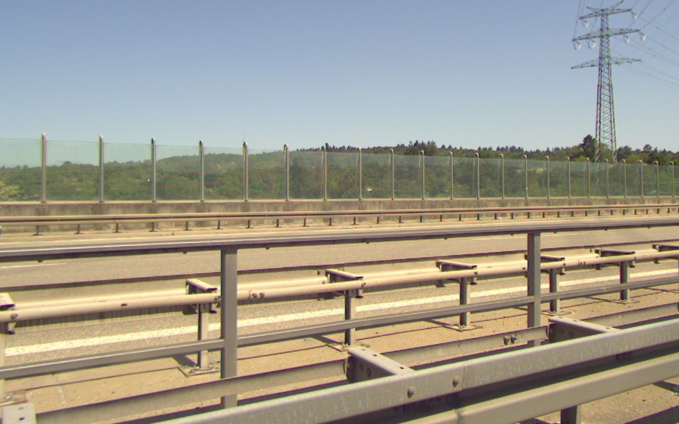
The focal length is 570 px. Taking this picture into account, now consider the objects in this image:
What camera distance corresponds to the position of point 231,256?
1262cm

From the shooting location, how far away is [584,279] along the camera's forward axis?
9.09 metres

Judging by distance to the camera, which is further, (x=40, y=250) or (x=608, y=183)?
(x=608, y=183)

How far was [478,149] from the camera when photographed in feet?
106

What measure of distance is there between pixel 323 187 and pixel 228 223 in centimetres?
549

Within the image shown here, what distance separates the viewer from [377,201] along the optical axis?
28.6m

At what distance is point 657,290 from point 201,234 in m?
15.0

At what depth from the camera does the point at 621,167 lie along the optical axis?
1559 inches

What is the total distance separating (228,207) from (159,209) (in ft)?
11.3

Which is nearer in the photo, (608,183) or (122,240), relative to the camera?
(122,240)

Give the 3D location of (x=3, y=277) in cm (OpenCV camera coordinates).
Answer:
(-579, 107, 981)

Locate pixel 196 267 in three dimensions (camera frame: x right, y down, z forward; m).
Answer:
(-2.79, 1.04, 11.15)

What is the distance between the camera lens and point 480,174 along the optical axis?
32.5 m

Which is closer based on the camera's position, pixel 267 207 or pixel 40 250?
pixel 40 250

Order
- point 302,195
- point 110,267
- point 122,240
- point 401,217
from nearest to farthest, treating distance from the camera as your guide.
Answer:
point 110,267
point 122,240
point 302,195
point 401,217

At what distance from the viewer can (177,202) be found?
2338 cm

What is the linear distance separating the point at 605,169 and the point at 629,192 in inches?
126

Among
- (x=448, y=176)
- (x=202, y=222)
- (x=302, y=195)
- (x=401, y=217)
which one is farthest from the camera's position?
(x=448, y=176)

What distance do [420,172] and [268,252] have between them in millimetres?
17972

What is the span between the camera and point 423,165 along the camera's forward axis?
30207mm

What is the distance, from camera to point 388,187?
95.7 ft

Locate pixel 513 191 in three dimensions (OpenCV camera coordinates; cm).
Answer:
(1032, -117, 3371)

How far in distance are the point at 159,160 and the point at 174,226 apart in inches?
110
